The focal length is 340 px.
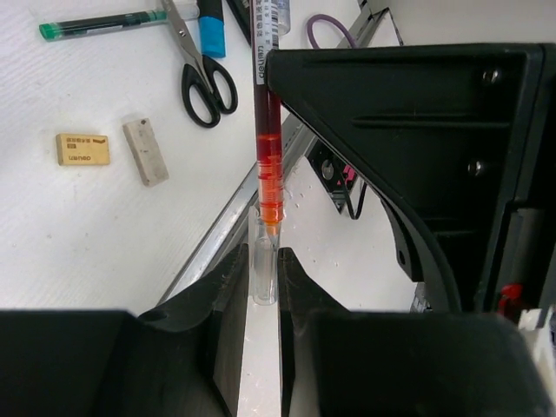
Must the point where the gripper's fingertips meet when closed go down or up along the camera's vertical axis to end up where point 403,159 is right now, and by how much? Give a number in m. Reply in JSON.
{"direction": "up", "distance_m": 0.036}

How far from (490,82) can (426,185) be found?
0.123 ft

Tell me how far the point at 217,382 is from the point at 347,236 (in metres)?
0.491

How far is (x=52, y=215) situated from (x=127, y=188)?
0.192 feet

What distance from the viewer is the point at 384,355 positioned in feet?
0.102

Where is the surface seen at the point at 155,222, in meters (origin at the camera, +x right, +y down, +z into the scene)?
(-0.105, 0.008, 0.300)

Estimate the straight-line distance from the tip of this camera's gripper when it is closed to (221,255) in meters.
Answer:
0.216

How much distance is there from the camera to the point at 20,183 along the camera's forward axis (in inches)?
8.85

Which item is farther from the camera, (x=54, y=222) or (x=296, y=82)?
(x=54, y=222)

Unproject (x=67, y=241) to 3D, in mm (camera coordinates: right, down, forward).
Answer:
(-152, 21, 247)

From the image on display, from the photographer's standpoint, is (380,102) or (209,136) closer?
(380,102)

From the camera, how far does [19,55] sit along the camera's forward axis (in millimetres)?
223

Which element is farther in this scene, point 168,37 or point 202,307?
point 168,37

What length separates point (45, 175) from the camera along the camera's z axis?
0.235 meters

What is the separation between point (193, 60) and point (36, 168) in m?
0.164

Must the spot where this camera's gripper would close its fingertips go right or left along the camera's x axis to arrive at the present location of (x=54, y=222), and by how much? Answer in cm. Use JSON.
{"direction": "left", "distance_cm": 15.2}

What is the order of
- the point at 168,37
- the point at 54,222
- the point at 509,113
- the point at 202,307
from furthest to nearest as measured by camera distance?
the point at 168,37 > the point at 54,222 > the point at 509,113 > the point at 202,307

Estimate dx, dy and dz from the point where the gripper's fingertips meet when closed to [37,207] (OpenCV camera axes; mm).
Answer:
(-158, -21, 83)

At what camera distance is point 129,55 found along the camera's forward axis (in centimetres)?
27.7

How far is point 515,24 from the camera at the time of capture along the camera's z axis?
1.890 feet

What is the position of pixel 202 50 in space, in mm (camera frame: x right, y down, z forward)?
(-69, -155, 322)

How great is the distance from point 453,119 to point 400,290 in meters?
0.662

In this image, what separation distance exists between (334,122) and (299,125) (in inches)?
13.85

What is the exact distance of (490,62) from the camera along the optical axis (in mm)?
106

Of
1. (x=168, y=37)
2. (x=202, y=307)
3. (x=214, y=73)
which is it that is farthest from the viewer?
(x=214, y=73)

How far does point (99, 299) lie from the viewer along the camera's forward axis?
0.869 ft

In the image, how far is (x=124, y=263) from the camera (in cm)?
27.9
